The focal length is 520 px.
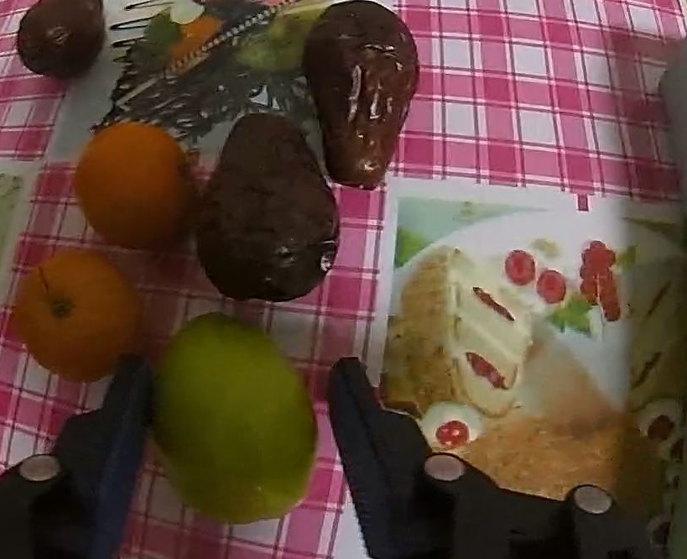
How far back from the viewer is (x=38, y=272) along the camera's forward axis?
116mm

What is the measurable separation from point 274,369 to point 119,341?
43 millimetres

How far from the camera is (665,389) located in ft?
0.416

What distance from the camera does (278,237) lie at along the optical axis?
115mm

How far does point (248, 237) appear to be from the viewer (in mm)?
116

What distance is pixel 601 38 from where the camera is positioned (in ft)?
0.501

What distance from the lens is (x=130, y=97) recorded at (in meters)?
0.162

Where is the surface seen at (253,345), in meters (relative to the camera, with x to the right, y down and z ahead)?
(-0.020, 0.015, 0.113)

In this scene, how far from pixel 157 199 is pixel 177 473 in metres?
0.068

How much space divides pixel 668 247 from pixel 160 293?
0.155 metres

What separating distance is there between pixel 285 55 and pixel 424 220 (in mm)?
73

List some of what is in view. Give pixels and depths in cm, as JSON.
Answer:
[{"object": "green fruit", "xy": [232, 418], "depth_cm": 10.1}, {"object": "small avocado", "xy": [62, 29], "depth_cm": 14.3}]

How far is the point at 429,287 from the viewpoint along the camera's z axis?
0.139 metres

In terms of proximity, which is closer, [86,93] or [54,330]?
[54,330]

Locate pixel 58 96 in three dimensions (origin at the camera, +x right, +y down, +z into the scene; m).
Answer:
(-0.106, -0.070, 0.165)

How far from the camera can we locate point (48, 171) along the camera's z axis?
156 mm

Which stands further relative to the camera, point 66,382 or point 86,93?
point 86,93

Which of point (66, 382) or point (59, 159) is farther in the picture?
point (59, 159)
